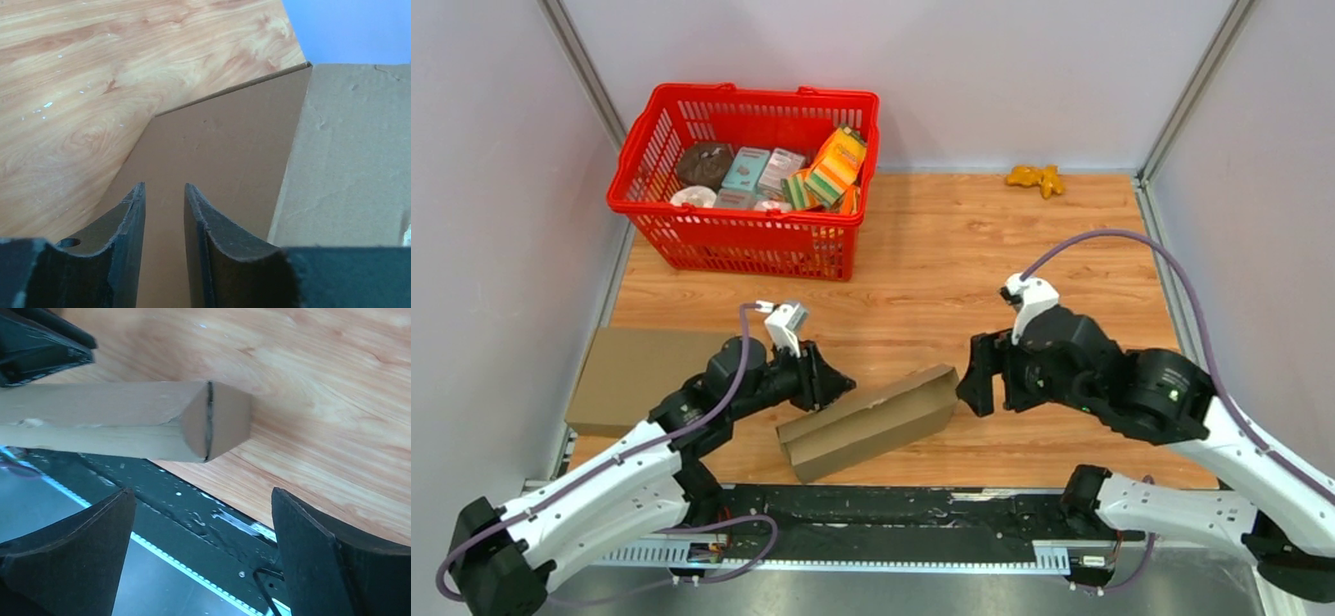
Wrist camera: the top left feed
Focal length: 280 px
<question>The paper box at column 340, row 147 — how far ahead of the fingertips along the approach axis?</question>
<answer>About 2.0 cm.</answer>
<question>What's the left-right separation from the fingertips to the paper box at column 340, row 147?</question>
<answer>Right 9.8 cm.</answer>
